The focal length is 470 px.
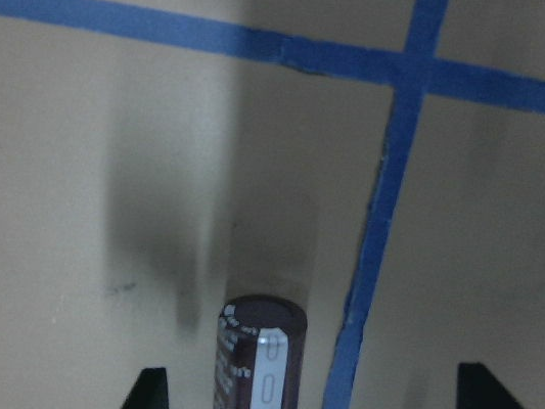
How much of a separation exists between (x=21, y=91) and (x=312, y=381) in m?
0.15

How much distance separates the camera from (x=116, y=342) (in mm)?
180

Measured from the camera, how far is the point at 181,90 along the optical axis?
0.505ft

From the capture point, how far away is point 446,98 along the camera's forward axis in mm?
154

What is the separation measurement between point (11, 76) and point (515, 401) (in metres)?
0.18

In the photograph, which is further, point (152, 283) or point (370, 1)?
point (152, 283)

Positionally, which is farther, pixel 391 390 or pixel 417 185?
pixel 391 390

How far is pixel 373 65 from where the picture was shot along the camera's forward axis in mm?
151

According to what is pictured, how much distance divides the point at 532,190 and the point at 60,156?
0.530 ft

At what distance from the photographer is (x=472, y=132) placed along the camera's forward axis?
0.514 feet

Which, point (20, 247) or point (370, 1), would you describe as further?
point (20, 247)

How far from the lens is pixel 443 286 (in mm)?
173

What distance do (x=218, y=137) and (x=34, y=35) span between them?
6.6 cm

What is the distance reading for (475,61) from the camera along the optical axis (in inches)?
5.93

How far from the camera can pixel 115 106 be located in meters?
0.15

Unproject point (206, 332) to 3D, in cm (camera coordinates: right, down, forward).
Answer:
(-2.5, 4.9, 17.9)

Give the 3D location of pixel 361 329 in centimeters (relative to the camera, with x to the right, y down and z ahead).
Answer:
(3.3, 4.7, 17.8)

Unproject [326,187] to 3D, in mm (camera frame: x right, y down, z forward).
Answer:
(19, -6, 162)

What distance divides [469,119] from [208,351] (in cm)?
12.6

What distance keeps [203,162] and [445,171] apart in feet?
0.27

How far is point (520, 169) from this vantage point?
160 mm
